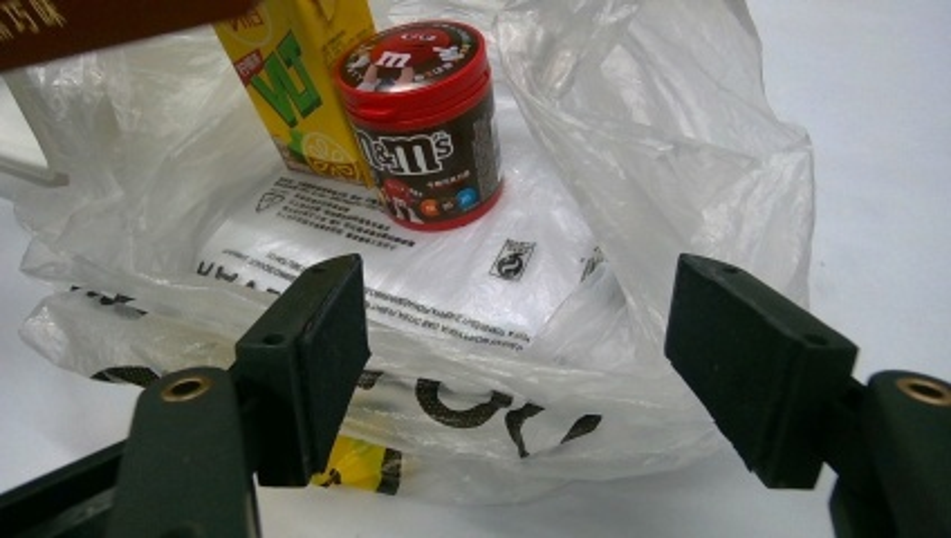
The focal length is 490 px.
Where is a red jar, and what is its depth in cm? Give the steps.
Pixel: (422, 124)
Endpoints: (355, 139), (492, 114)
Span in the image = sqrt((492 - 355)**2 + (139 - 114)**2) = 139 px
True span ~ 5.9 cm
Distance from the camera = focal length * true span / span in the image = 490 * 5.9 / 139 = 20.8 cm
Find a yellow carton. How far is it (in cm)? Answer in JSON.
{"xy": [301, 77], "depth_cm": 22.5}
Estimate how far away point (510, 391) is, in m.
0.135
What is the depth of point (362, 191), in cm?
26.4
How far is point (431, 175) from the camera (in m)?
0.211
